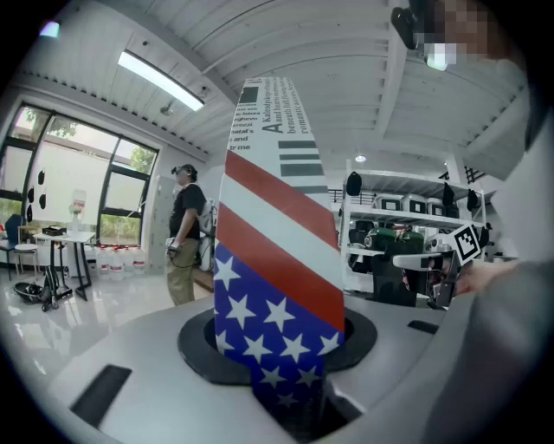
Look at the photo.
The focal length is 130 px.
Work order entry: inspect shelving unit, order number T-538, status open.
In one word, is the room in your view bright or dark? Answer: Bright
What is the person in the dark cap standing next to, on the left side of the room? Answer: The person is standing near the large windows.
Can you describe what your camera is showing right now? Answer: A fisheye view of a bright workshop-like room shows a tapered object with stars, stripes and newsprint patterns up close, with people, shelves and large windows around it.
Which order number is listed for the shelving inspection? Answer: The order number is T-538.
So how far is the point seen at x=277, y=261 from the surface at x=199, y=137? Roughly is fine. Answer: 3.4 m
